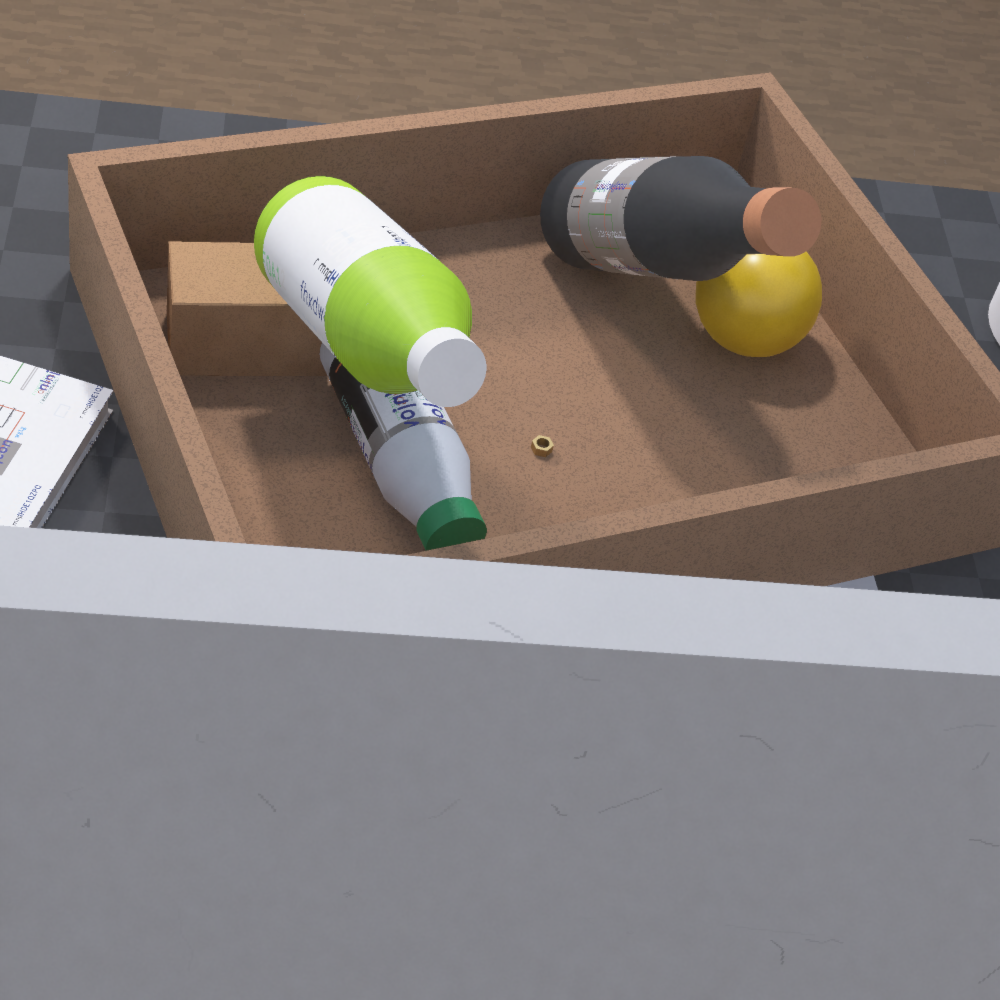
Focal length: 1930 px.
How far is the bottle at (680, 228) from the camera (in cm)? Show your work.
True span ≈ 5.8 cm
Edge pixels: (680, 156), (680, 279)
Span in pixels = 279 − 156 = 123 px
Depth = focal length × true span ÷ span in pixels = 1930 × 5.8 ÷ 123 = 91.0 cm
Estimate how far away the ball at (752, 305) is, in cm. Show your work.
True span ≈ 6.4 cm
Edge pixels: (697, 308), (821, 302)
Span in pixels = √((821 − 697)² + (308 − 302)²) = 124 px
Depth = focal length × true span ÷ span in pixels = 1930 × 6.4 ÷ 124 = 99.6 cm
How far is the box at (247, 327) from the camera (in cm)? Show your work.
True span ≈ 6.6 cm
Edge pixels: (247, 243), (247, 375)
Span in pixels = 375 − 243 = 132 px
Depth = focal length × true span ÷ span in pixels = 1930 × 6.6 ÷ 132 = 96.5 cm
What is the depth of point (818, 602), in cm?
38.8
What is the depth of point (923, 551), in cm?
94.5
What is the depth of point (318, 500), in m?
0.919
